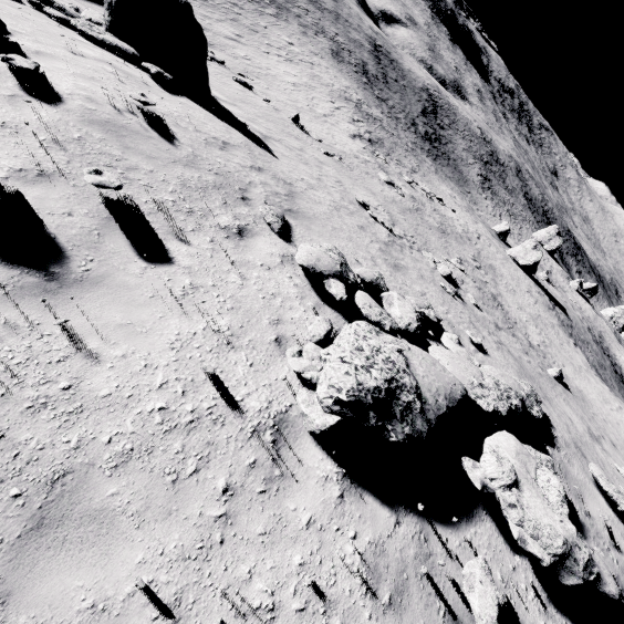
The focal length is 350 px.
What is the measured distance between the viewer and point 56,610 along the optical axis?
8.85ft

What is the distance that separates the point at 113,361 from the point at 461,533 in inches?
195

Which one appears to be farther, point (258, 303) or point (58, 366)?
point (258, 303)

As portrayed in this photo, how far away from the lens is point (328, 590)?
3.48 metres

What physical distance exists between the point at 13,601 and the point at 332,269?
580 centimetres

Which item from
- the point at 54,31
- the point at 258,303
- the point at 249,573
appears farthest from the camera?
the point at 54,31

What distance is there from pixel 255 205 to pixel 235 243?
1.88 meters

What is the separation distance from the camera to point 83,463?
10.6ft

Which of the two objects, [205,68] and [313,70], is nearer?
[205,68]

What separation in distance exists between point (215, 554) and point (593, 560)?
5.01 m

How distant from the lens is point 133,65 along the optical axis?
10724 mm

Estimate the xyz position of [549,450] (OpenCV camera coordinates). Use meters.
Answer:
(4.88, 2.86, 7.23)

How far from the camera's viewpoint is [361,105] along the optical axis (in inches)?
1595

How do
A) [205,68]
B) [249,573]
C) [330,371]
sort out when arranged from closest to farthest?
[249,573]
[330,371]
[205,68]

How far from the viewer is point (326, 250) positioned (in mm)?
7479

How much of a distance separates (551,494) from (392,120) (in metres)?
55.1

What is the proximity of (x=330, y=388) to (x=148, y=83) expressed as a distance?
1052cm

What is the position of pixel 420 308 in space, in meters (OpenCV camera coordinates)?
(2.57, -0.09, 8.34)

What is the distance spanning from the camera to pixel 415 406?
474 centimetres

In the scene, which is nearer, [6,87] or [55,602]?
[55,602]

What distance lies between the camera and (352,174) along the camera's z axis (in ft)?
64.3

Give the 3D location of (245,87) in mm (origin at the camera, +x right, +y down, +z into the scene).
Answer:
(-4035, -13501, 21583)

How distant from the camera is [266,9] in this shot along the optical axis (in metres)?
40.7
